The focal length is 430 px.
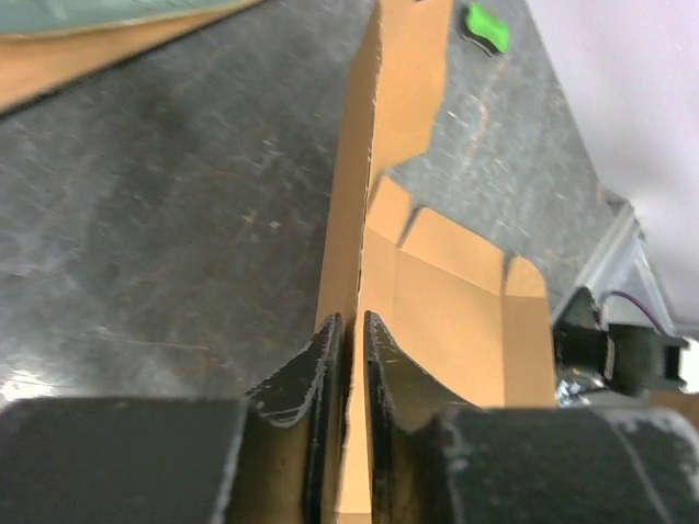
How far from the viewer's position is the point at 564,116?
2.089 feet

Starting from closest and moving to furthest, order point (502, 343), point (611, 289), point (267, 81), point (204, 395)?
1. point (204, 395)
2. point (267, 81)
3. point (502, 343)
4. point (611, 289)

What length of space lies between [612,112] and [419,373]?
2.358 feet

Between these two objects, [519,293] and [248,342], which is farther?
[519,293]

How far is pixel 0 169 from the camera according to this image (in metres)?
0.29

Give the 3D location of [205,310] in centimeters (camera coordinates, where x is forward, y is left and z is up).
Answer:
(36.0, 12.0, -4.1)

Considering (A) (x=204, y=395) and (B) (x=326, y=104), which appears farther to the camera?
(B) (x=326, y=104)

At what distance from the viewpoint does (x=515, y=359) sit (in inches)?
20.56

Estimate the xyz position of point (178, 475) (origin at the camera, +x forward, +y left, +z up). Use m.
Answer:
(0.034, 0.013, -0.017)

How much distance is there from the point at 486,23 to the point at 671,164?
1.237 ft

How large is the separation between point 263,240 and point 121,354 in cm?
14.5

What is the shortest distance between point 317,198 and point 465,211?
0.20 m

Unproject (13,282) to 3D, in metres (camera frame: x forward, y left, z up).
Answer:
(0.292, 0.228, -0.014)

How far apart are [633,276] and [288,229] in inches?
25.83

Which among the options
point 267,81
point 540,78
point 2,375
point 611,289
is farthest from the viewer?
point 611,289

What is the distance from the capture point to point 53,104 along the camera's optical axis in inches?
11.96

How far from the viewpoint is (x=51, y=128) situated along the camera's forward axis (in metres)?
0.30

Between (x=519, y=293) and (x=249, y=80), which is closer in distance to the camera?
(x=249, y=80)

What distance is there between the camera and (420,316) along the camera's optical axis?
0.46m

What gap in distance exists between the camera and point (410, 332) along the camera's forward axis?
1.489 ft

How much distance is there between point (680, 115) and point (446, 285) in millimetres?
435

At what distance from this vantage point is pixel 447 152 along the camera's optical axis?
19.96 inches

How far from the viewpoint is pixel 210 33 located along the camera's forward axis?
14.22 inches
